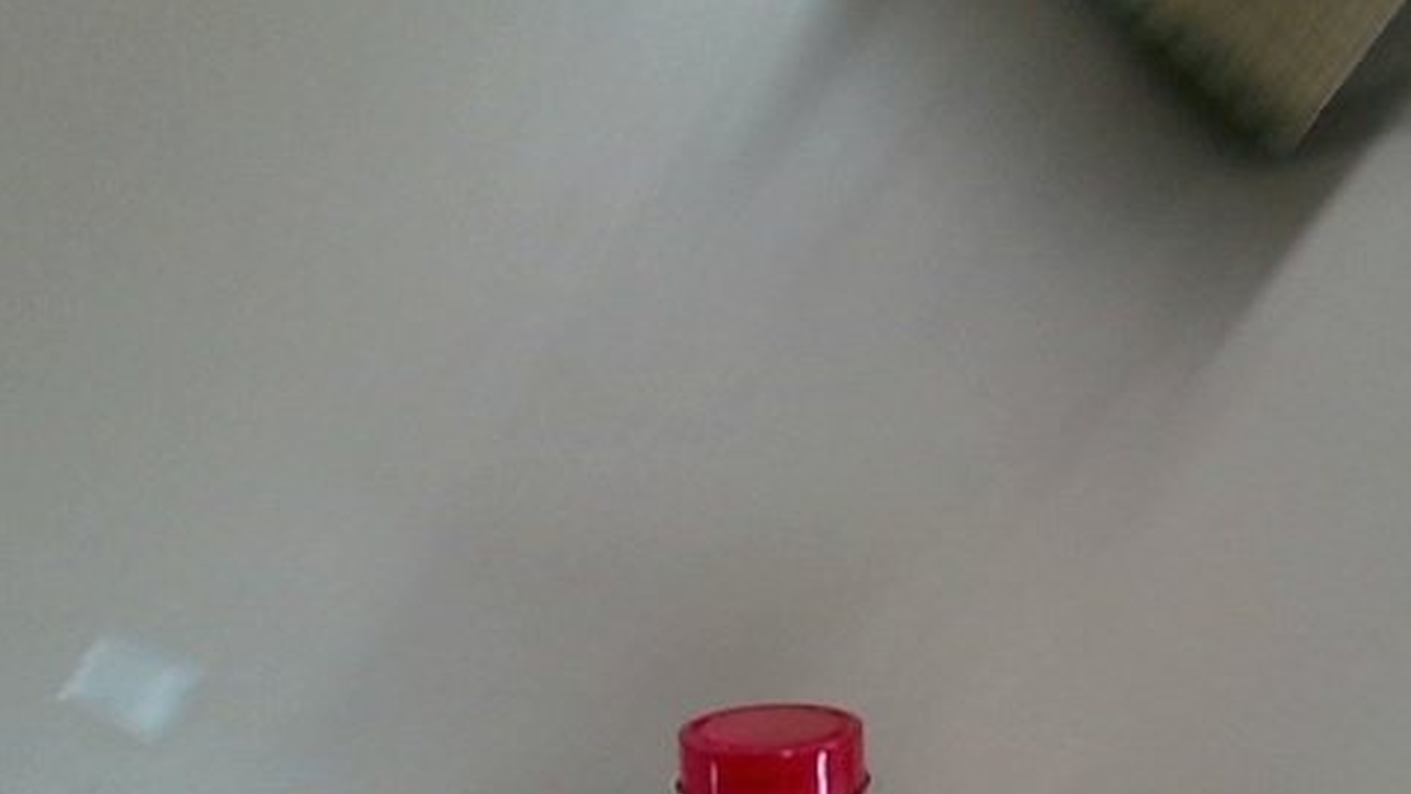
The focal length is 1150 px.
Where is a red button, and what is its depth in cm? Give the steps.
Position in the image: (760, 763)
Endpoints: (680, 761), (863, 761)
Size in pixels = 863 - 680 = 183 px
Actual size ≈ 2.4 cm
Depth = focal length × actual size / size in pixels = 1150 × 2.4 / 183 = 15.1 cm
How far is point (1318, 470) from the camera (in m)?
0.393
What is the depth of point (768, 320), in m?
0.352
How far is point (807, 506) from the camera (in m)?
0.366
